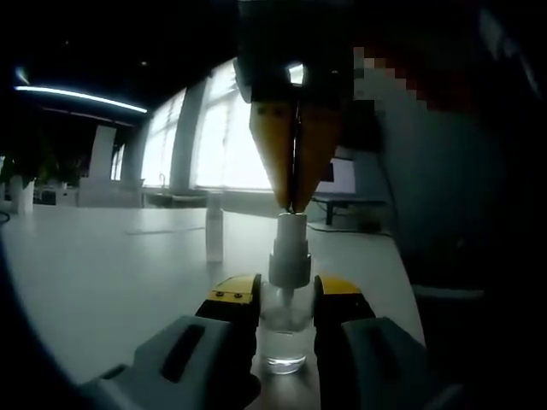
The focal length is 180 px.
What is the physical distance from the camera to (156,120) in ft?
9.985

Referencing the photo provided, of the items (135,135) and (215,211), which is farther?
(135,135)

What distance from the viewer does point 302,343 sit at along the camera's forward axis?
112 mm

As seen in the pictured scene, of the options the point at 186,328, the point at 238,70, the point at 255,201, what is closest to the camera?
the point at 186,328

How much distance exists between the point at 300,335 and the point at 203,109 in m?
2.647

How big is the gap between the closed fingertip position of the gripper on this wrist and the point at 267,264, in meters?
0.197

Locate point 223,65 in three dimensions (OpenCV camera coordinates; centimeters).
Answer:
(-80.0, -190.9, 206.5)

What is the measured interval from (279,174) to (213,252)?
0.253 meters

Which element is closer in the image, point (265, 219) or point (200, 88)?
point (265, 219)

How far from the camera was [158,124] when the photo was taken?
2.963 m

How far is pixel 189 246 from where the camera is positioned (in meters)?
0.364

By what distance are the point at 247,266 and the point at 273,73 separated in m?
0.284

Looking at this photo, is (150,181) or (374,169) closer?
(374,169)

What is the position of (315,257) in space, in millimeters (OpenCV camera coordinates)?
(76, 124, 354)

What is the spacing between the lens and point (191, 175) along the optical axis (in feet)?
7.054

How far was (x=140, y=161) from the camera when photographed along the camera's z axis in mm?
3250

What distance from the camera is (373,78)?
97.4 centimetres

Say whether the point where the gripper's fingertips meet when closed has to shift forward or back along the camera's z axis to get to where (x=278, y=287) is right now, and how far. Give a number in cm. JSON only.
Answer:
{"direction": "back", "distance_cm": 3.6}

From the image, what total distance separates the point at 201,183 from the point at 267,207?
1031 mm

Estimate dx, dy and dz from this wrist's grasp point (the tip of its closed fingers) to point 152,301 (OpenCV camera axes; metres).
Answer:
(-0.134, 0.063, 0.014)

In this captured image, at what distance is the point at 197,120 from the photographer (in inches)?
86.19

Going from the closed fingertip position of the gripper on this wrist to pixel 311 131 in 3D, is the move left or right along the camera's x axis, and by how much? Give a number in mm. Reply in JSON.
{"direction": "right", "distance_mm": 19}

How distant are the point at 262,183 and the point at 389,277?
144.2 centimetres

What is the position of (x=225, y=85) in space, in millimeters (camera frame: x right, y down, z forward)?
(-691, -1435, 1982)

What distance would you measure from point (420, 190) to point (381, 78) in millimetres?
816

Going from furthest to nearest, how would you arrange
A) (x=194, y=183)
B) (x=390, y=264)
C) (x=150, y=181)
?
1. (x=150, y=181)
2. (x=194, y=183)
3. (x=390, y=264)

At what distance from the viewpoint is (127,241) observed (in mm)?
307
